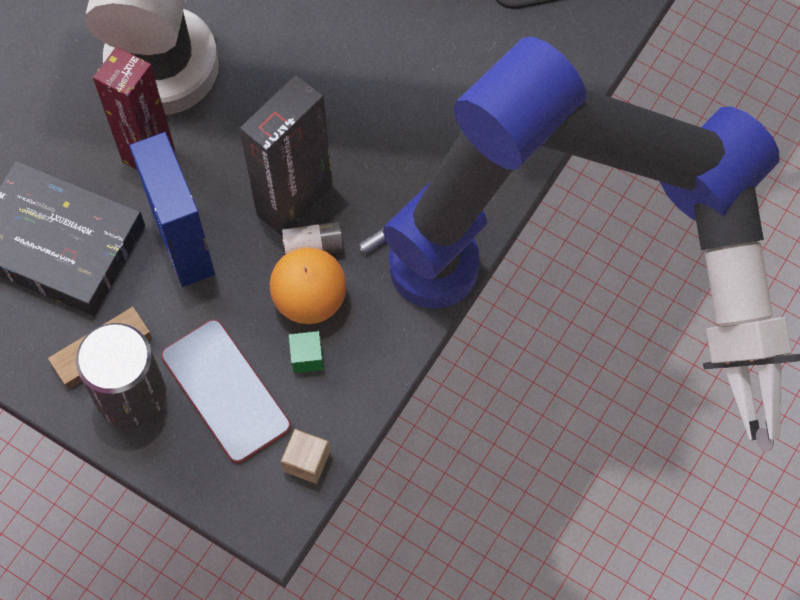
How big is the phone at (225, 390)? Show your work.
Physical size: about 14.9 cm
Edge pixels: (187, 334), (264, 447)
Size in pixels = sqrt((264 - 187)^2 + (447 - 334)^2) = 137 px
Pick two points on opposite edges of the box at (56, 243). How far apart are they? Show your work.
Physical size: about 12.1 cm
Edge pixels: (36, 291), (80, 187)
Size in pixels = sqrt((80 - 36)^2 + (291 - 187)^2) = 113 px
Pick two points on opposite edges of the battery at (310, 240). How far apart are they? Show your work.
Physical size: about 6.1 cm
Edge pixels: (283, 245), (340, 236)
Size in pixels = sqrt((340 - 283)^2 + (245 - 236)^2) = 58 px
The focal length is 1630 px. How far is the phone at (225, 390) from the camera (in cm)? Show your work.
Distance = focal length * physical size / size in pixels = 1630 * 14.9 / 137 = 177.3 cm
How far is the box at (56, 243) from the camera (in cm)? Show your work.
Distance = focal length * physical size / size in pixels = 1630 * 12.1 / 113 = 174.5 cm
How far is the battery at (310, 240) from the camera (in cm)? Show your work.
Distance = focal length * physical size / size in pixels = 1630 * 6.1 / 58 = 171.4 cm
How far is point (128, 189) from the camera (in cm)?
178.8
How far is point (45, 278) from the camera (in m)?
1.708
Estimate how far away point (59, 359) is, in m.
1.691
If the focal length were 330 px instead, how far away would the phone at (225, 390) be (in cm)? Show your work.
Distance = focal length * physical size / size in pixels = 330 * 14.9 / 137 = 35.9 cm
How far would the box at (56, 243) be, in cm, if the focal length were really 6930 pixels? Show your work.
Distance = focal length * physical size / size in pixels = 6930 * 12.1 / 113 = 742.1 cm
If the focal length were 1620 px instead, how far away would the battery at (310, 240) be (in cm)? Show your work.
Distance = focal length * physical size / size in pixels = 1620 * 6.1 / 58 = 170.4 cm
